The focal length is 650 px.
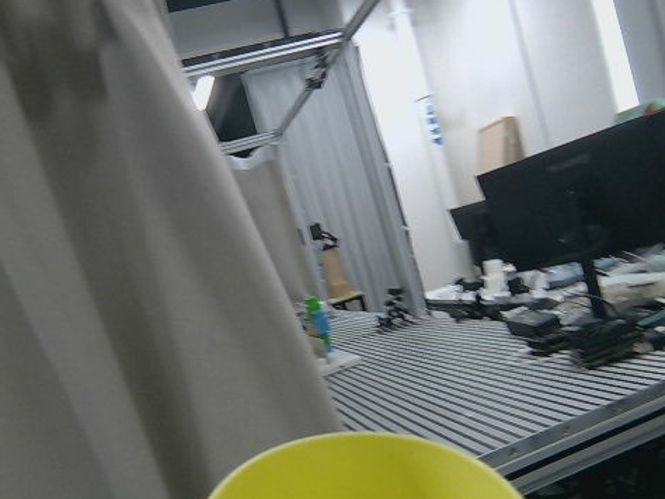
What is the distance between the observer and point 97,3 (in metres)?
0.609

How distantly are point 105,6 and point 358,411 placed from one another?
77.5 cm

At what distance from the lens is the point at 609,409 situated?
0.860m

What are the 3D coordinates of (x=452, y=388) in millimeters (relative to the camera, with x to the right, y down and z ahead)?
(203, 236, 1095)

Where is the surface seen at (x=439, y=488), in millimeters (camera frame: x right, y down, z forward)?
(23, 52, 140)

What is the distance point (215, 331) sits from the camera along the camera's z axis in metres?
0.615

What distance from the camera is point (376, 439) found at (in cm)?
14.9

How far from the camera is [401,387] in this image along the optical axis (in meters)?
1.203

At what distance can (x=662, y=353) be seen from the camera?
0.978 meters

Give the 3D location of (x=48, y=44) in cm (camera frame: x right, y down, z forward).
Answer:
(-27.2, -19.6, 62.8)

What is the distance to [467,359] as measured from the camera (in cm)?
126.4

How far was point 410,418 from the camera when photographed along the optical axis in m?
1.017

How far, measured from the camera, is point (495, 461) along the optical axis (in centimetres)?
82.2

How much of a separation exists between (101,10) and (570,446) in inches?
29.20
